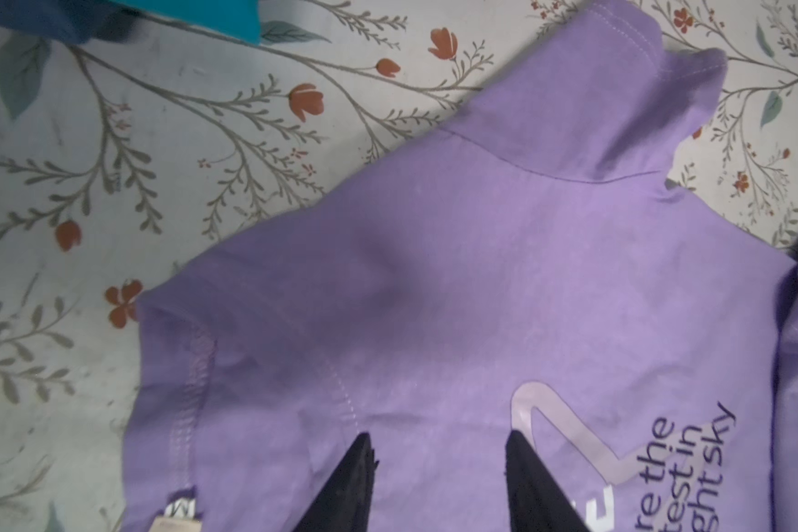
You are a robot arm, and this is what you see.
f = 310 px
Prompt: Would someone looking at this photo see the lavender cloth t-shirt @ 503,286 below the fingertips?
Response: No.

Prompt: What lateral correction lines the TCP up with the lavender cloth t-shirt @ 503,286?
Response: Probably 3.5 cm to the right.

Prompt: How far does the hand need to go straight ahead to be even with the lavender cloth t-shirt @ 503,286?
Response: 7.7 cm along the approach axis.

